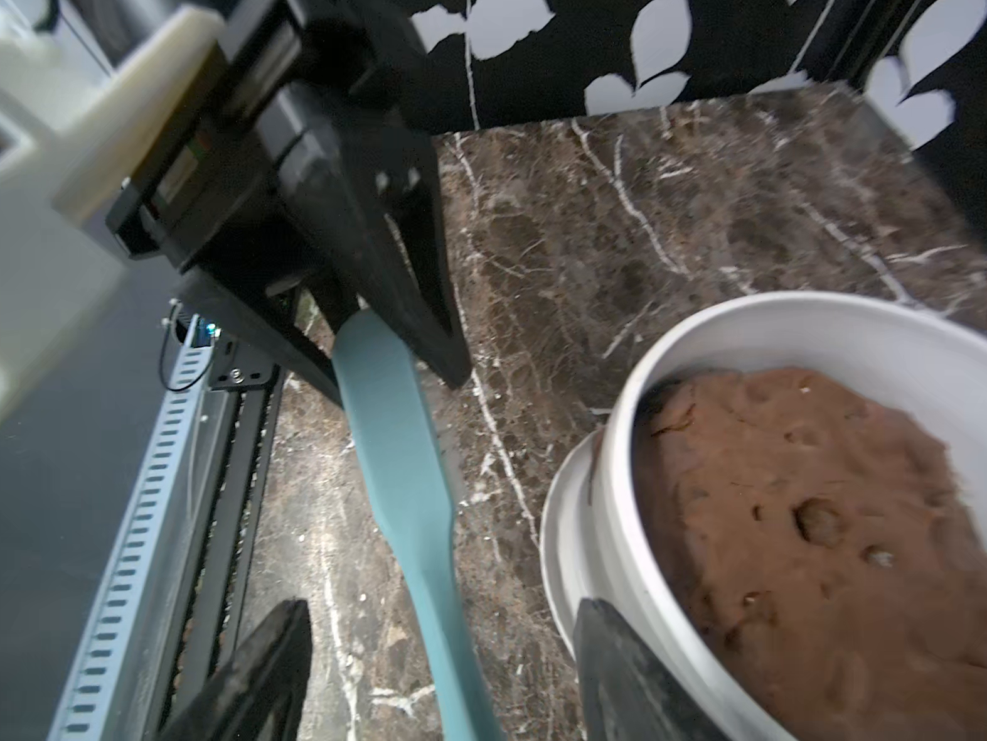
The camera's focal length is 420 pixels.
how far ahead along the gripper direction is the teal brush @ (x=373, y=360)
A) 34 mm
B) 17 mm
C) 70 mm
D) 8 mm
C
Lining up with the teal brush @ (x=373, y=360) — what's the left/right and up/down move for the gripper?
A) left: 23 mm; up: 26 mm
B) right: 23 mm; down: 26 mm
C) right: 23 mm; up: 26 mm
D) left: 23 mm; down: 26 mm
A
